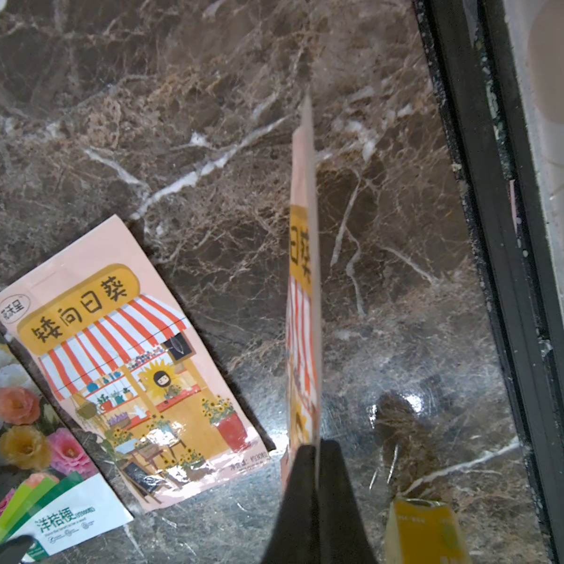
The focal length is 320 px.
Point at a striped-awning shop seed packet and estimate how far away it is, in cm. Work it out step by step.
Pixel: (98, 320)
Edge pixels: (52, 257), (208, 487)
Apparent size = √((208 - 52)² + (487 - 257)²) = 278 px
Actual size ≈ 17.3 cm
Depth = focal length · actual size / apparent size = 320 · 17.3 / 278 = 19.9 cm
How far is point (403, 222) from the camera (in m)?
0.170
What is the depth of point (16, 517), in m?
0.243
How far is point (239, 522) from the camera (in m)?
0.231
